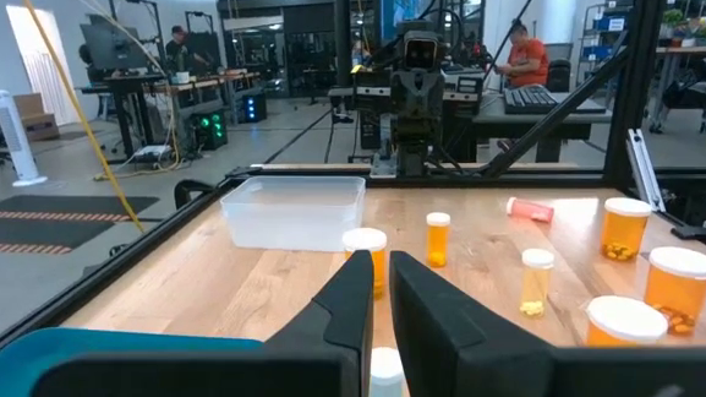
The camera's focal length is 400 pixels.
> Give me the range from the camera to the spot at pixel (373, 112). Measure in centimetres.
59.7 cm.
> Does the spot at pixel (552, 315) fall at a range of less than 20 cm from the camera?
No.
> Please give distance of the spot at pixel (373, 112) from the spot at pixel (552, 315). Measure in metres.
0.363 m.
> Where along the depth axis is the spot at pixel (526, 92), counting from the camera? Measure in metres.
1.303 m.
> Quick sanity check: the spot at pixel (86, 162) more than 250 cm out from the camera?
Yes.
